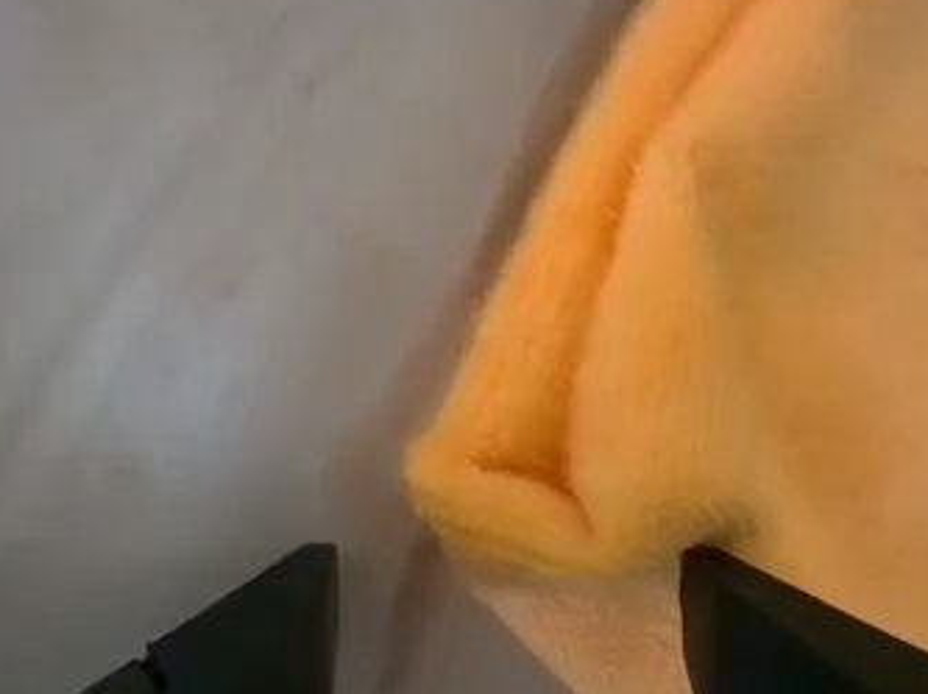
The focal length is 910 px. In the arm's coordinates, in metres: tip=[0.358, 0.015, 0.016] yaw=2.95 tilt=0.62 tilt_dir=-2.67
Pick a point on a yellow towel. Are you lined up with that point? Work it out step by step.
Yellow towel: pixel (901, 263)
Spot straight below the gripper: (490, 578)
Gap right in the image: about 0.081 m
Gap up in the image: about 0.046 m
Image right, in the arm's axes = (cos(yaw), sin(yaw)) = (cos(2.95), sin(2.95)) = (-0.982, 0.190)
Image up, in the arm's axes = (-sin(yaw), cos(yaw)) = (-0.190, -0.982)
Move = gap right * image right + gap up * image up = 0.081 * (-0.982, 0.190) + 0.046 * (-0.190, -0.982) = (-0.088, -0.030) m
New position = tip + move = (0.358, 0.015) + (-0.088, -0.030) = (0.270, -0.015) m
Length of the move = sqrt((-0.088)^2 + (-0.030)^2) = 0.093 m
Lined up (within 0.02 m)? 0.093 >= 0.02, so no
